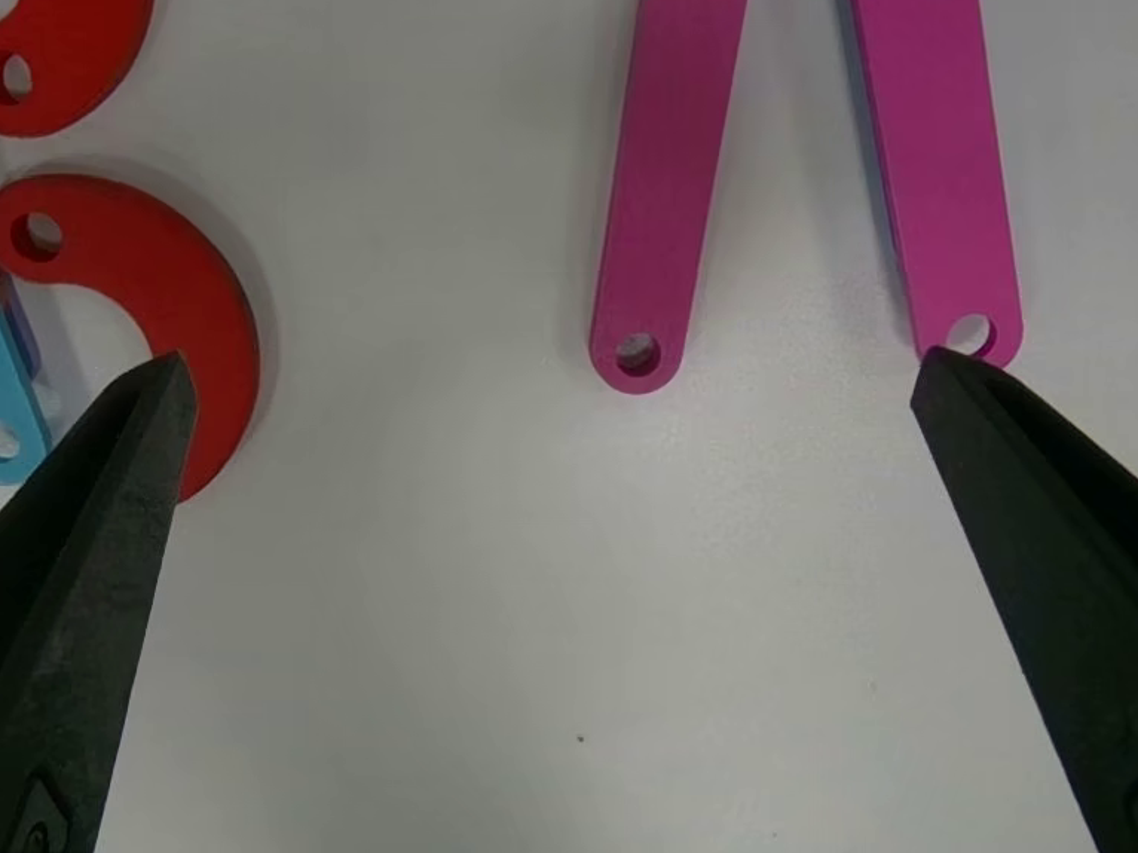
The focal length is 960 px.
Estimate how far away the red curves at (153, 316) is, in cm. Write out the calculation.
Physical span ~ 6.2 cm
Edges: (43, 174), (245, 433)
Apparent span = sqrt((245 - 43)**2 + (433 - 174)**2) = 328 px
Depth = focal length * physical span / apparent span = 960 * 6.2 / 328 = 18.1 cm
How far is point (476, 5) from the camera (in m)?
0.174
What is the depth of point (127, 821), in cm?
24.3
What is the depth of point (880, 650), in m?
0.220
